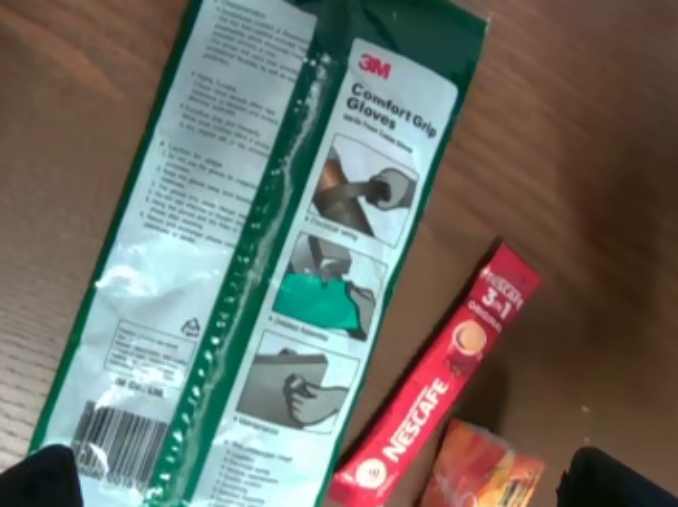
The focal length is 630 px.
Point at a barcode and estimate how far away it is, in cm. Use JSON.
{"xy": [115, 440], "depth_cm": 26.8}
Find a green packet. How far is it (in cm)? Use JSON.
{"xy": [324, 56], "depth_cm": 28.3}
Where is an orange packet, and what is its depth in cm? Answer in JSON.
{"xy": [483, 479], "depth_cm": 28.4}
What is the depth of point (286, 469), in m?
0.286
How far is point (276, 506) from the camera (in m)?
0.287
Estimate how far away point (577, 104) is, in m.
0.340
